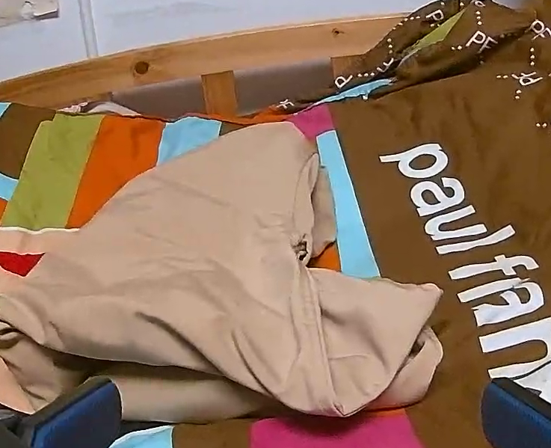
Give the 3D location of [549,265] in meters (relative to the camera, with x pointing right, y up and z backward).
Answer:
(0.220, -0.032, -0.410)

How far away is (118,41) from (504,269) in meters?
0.700

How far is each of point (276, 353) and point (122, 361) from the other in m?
0.108

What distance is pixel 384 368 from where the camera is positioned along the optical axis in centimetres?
29.4

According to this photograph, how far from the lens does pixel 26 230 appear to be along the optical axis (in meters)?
0.605

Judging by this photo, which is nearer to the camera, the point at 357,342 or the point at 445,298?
the point at 357,342

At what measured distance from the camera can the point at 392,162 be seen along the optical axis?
23.92 inches

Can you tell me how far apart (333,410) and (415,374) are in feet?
0.190

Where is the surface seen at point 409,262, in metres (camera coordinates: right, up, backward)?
(0.115, -0.033, -0.472)

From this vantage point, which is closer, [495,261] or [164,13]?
[495,261]

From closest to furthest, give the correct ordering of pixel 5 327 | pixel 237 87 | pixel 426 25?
pixel 5 327 → pixel 426 25 → pixel 237 87

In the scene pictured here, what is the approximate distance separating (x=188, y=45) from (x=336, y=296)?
568mm

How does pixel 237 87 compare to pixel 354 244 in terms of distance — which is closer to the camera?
pixel 354 244

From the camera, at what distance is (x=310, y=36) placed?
78.3cm

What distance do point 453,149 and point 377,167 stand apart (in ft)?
0.287

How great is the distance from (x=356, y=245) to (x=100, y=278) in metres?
0.240

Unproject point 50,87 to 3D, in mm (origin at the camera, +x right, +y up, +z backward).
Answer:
(-351, 214, -802)

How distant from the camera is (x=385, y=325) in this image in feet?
1.038

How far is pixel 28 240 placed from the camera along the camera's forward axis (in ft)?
1.959

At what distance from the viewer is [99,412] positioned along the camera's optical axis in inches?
4.35

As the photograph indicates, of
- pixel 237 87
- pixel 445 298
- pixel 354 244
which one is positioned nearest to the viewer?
pixel 445 298

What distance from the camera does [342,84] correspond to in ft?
2.588

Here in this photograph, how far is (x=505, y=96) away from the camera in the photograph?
0.594 m
